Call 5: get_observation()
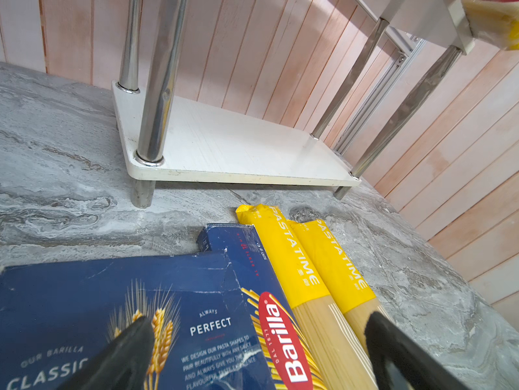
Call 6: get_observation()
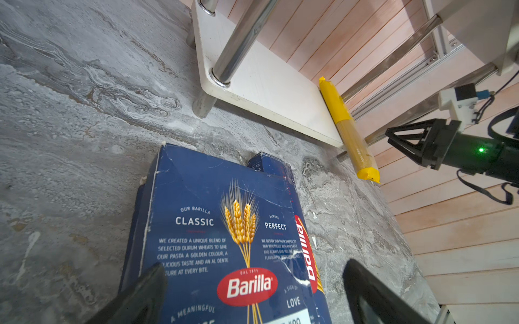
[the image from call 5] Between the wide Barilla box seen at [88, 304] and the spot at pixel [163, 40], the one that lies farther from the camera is the spot at pixel [163, 40].
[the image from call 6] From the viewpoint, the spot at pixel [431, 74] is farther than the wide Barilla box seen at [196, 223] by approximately 57 cm.
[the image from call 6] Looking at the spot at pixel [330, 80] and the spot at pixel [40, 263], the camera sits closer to the spot at pixel [40, 263].
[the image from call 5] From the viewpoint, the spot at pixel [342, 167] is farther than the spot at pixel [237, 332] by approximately 40 cm.
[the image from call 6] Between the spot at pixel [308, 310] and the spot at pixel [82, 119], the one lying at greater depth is the spot at pixel [82, 119].
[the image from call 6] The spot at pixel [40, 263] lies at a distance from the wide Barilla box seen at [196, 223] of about 11 cm.
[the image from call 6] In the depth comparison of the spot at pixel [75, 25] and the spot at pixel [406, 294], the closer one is the spot at pixel [75, 25].
